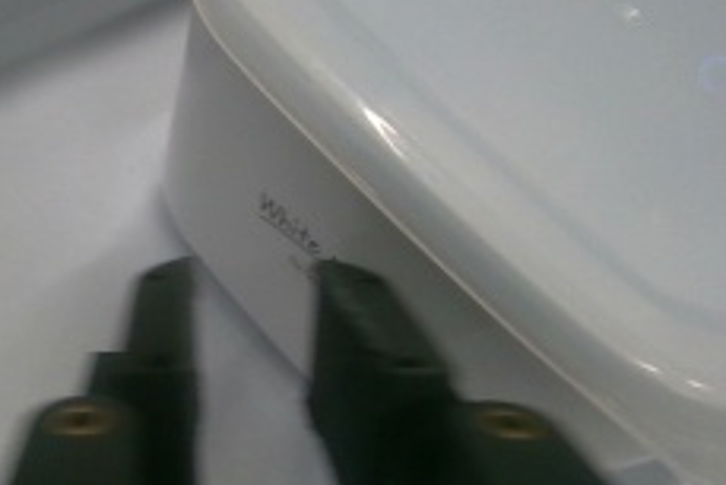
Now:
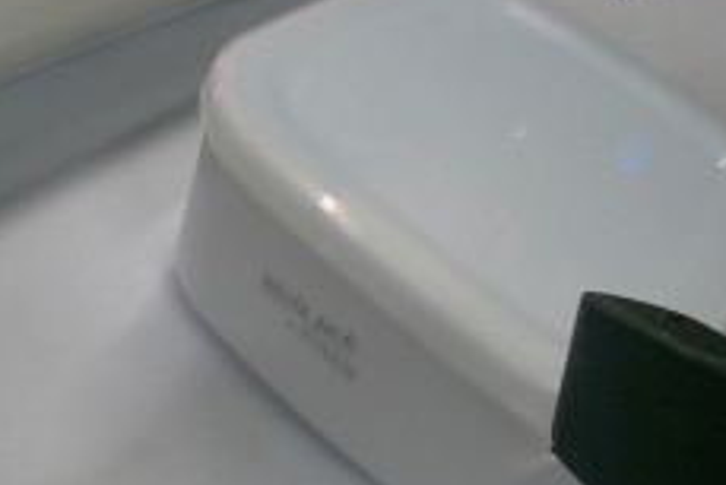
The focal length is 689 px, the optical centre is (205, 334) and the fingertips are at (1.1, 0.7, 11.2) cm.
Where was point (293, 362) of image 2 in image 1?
[296, 313]
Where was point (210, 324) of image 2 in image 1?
[202, 258]
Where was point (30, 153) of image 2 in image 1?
out of view
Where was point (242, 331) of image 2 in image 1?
[237, 267]
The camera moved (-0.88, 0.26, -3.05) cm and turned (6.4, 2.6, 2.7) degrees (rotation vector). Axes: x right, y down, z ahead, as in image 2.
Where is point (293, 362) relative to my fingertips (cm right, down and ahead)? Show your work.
Same point in image 1: (296, 313)
Lens distortion: small
Corrected for the turn = (296, 313) rotated by (-6.4, -2.6, -2.7) degrees = (265, 386)
Disparity in x = 265 − 293 = -28 px
Pixels from centre = 265 − 205 = 60 px
Depth = (focal length × move right − pixels from centre × move ahead) / disparity = (689 × (-0.88) − 60 × (-3.05)) / (-28) = (-606.32 − (-183)) / (-28) = -423.32 / (-28) = 15.1 cm
Right of the camera = (x − centre x) × depth / focal length = (293 − 205) × 15.1 / 689 = 1.9 cm
Down from the camera = (y − centre y) × depth / focal length = (362 − 334) × 15.1 / 689 = 0.6 cm
From the fingertips = (right, down, depth) − fingertips = (1.9, 0.6, 15.1) − (1.1, 0.7, 11.2) = (0.8, -0.1, 3.9) cm
Is that point where the fingertips would close? no
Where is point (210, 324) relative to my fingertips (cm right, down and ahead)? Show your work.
Same point in image 1: (202, 258)
Lens distortion: small
Corrected for the turn = (202, 258) rotated by (-6.4, -2.6, -2.7) degrees = (169, 336)
Disparity in x = 169 − 210 = -41 px
Pixels from centre = 169 − 205 = -36 px
Depth = (focal length × move right − pixels from centre × move ahead) / disparity = (689 × (-0.88) − (-36) × (-3.05)) / (-41) = (-606.32 − 109.8) / (-41) = -716.12 / (-41) = 17.5 cm
Right of the camera = (x − centre x) × depth / focal length = (210 − 205) × 17.5 / 689 = 0.1 cm
Down from the camera = (y − centre y) × depth / focal length = (324 − 334) × 17.5 / 689 = -0.3 cm
From the fingertips = (right, down, depth) − fingertips = (0.1, -0.3, 17.5) − (1.1, 0.7, 11.2) = (-1.0, -1.0, 6.3) cm
Is that point where the fingertips would close? no
